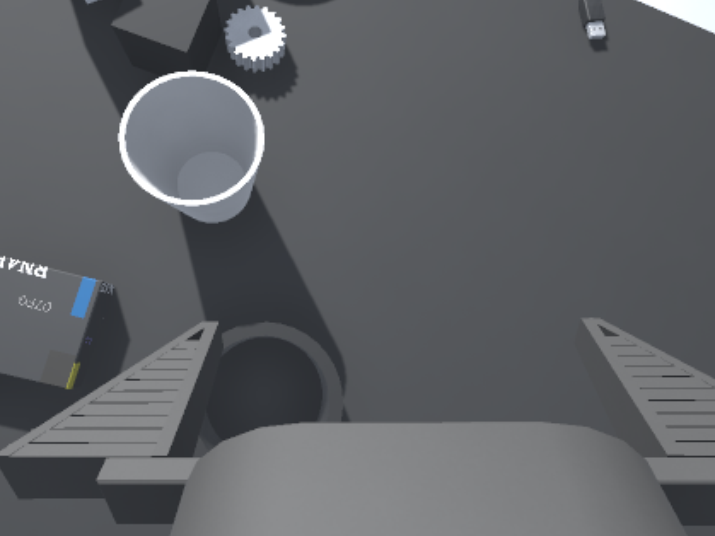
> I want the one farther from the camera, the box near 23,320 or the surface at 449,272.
the surface at 449,272
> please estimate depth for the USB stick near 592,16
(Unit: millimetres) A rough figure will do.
413 mm
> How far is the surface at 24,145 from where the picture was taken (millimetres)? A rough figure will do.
345 mm
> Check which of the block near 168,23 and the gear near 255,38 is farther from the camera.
the gear
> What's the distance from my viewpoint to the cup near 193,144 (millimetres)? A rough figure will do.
343 mm
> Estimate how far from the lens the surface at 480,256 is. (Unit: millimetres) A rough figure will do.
381 mm
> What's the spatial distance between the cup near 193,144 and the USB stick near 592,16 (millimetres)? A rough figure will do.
322 mm
